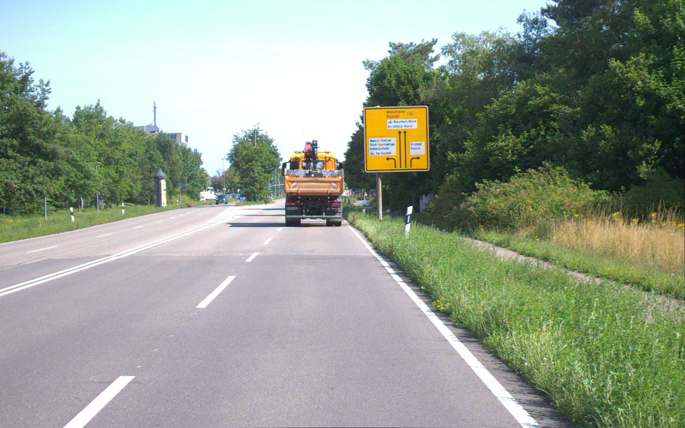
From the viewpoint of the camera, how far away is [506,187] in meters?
45.4

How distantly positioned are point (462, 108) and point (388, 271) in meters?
55.1

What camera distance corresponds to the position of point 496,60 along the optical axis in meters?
71.7

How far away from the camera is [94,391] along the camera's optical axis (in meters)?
9.47

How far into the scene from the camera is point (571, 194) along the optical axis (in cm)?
4206

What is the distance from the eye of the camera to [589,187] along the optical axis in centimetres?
4375

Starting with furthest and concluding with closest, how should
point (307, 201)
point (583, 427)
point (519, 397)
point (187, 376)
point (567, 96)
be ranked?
point (307, 201)
point (567, 96)
point (187, 376)
point (519, 397)
point (583, 427)

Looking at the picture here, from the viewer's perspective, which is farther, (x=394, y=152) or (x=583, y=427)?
(x=394, y=152)

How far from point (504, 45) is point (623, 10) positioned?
32.5 feet

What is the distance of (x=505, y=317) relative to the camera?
12210 millimetres

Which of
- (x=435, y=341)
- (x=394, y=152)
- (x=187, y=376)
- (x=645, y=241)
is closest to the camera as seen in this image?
(x=187, y=376)

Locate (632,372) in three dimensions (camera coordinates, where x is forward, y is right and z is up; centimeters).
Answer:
(774, 185, -102)

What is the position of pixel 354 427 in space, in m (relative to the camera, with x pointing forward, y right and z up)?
(8.05, 0.09, -1.42)

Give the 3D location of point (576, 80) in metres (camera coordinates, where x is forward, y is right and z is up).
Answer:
(51.11, 9.88, 5.36)

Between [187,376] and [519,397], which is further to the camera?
[187,376]

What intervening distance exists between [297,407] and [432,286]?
34.4ft

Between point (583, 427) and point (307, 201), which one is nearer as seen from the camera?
point (583, 427)

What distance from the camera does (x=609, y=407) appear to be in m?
7.44

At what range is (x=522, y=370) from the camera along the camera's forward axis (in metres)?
10.3

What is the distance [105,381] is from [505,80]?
209 feet

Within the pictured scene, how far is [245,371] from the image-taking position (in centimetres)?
1049

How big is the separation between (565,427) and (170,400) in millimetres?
2920

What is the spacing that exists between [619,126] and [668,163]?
7.06 feet
